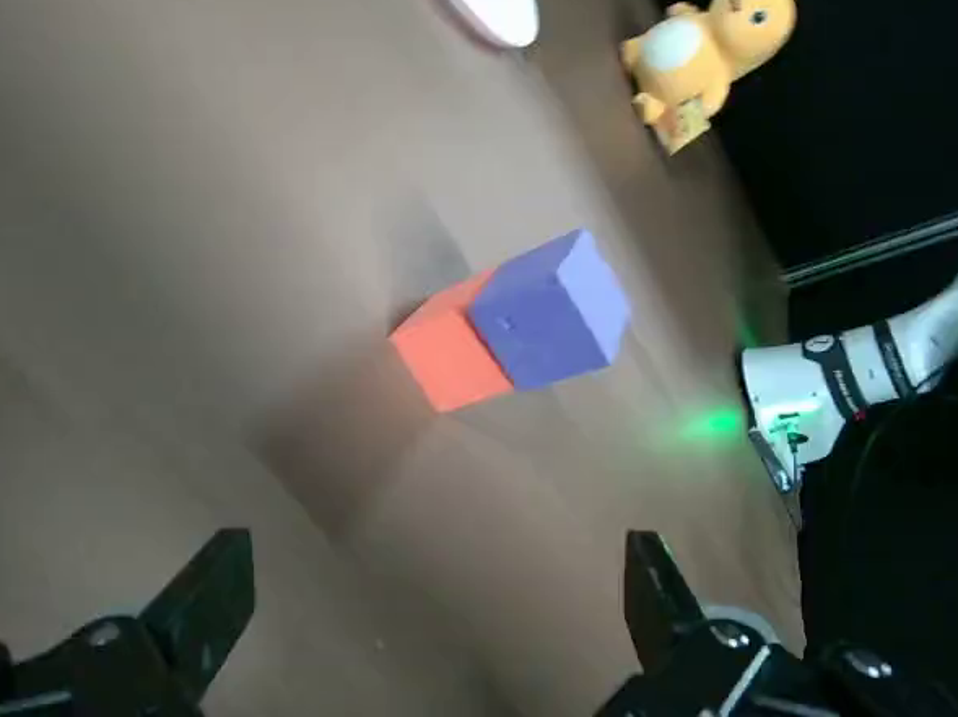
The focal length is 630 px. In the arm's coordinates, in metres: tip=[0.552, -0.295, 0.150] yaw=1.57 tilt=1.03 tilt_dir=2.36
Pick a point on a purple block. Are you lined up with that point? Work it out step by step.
Purple block: pixel (548, 314)
Where the gripper would land, going straight down: (162, 593)
Error right in the picture ≈ 0.120 m
Error up in the picture ≈ 0.141 m
Picture right, in the arm's axes = (cos(yaw), sin(yaw)) = (cos(1.57), sin(1.57)) = (0.001, 1.000)
Picture up, in the arm's axes = (-sin(yaw), cos(yaw)) = (-1.000, 0.001)
Move = error right * picture right + error up * picture up = 0.120 * (0.001, 1.000) + 0.141 * (-1.000, 0.001) = (-0.141, 0.120) m
Goal = tip + move = (0.552, -0.295) + (-0.141, 0.120) = (0.411, -0.175) m
Length of the move = sqrt((-0.141)^2 + 0.120^2) = 0.185 m
Lined up (within 0.02 m)? 0.185 >= 0.02, so no
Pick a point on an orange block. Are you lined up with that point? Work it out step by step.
Orange block: pixel (451, 363)
Where the gripper would land, going straight down: (162, 593)
Error right in the picture ≈ 0.125 m
Error up in the picture ≈ 0.140 m
Picture right, in the arm's axes = (cos(yaw), sin(yaw)) = (cos(1.57), sin(1.57)) = (0.001, 1.000)
Picture up, in the arm's axes = (-sin(yaw), cos(yaw)) = (-1.000, 0.001)
Move = error right * picture right + error up * picture up = 0.125 * (0.001, 1.000) + 0.140 * (-1.000, 0.001) = (-0.140, 0.125) m
Goal = tip + move = (0.552, -0.295) + (-0.140, 0.125) = (0.412, -0.170) m
Length of the move = sqrt((-0.140)^2 + 0.125^2) = 0.188 m
Lined up (within 0.02 m)? 0.188 >= 0.02, so no
